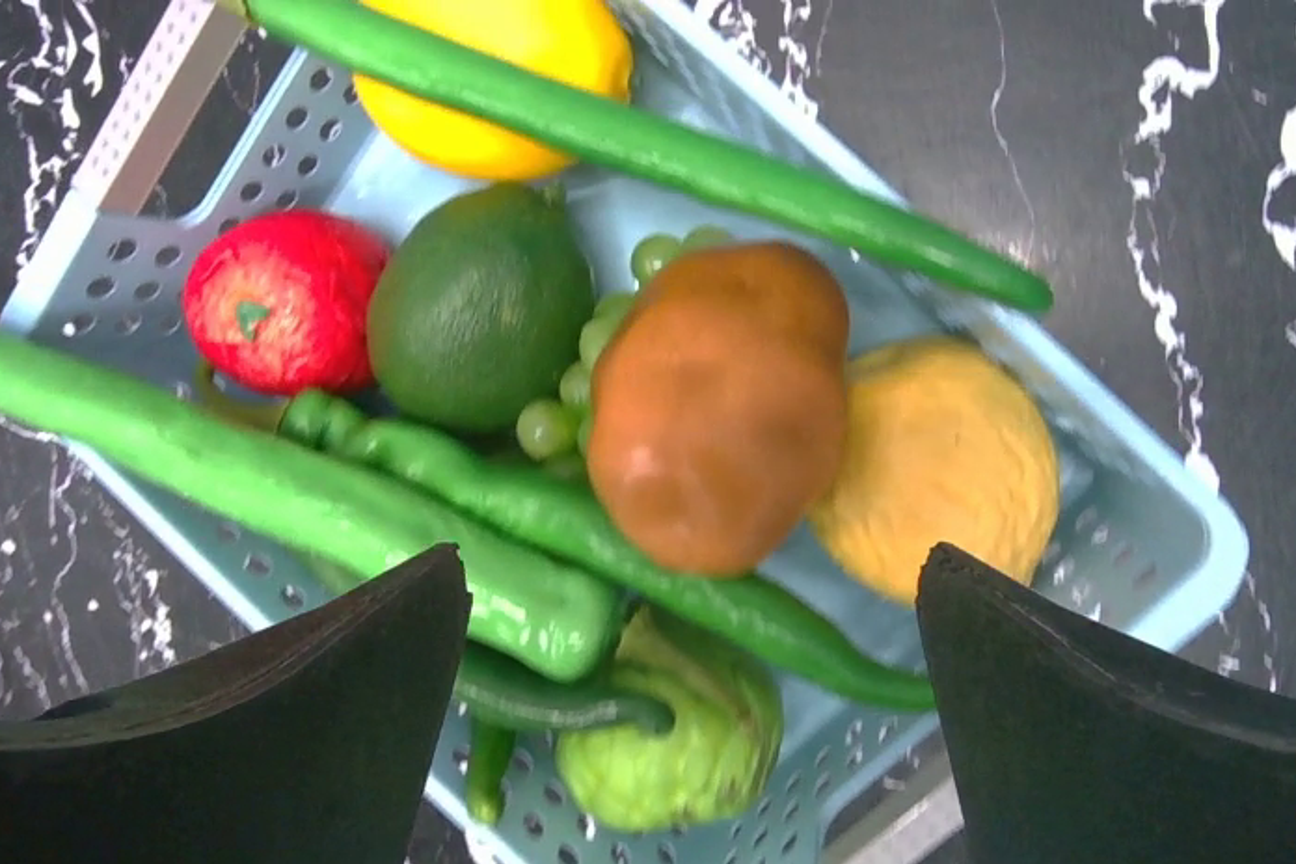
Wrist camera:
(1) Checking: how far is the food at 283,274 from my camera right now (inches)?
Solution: 9.7 inches
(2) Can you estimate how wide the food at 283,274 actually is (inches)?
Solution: 2.1 inches
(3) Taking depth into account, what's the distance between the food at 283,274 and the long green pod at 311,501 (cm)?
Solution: 7.5 centimeters
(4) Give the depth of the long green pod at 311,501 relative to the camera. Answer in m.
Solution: 0.223 meters
